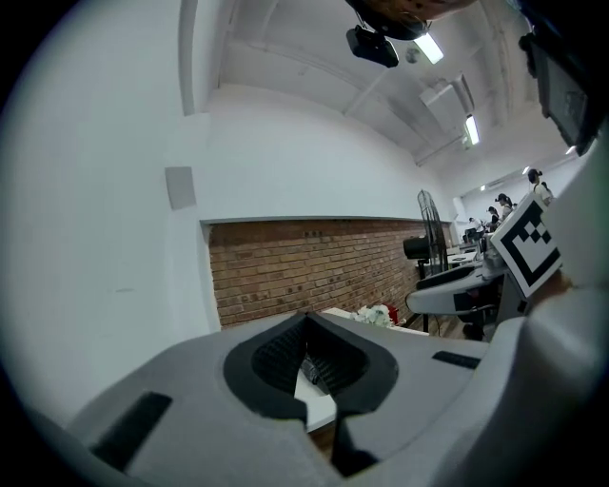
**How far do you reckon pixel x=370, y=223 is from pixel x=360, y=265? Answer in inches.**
As the crow flies, pixel x=370, y=223 to pixel x=360, y=265 is 21.6 in.

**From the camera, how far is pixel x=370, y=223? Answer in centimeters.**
From the lens, pixel x=370, y=223 is about 157.3 cm away.

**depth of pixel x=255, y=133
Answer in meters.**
In camera coordinates, pixel x=255, y=133 has a depth of 1.013 m.

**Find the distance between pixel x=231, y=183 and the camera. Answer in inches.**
The estimated depth of pixel x=231, y=183 from the camera is 33.6 in.

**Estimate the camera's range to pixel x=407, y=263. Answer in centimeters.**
The distance from the camera to pixel x=407, y=263 is 176.0 cm.

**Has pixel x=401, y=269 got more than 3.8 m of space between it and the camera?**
nope

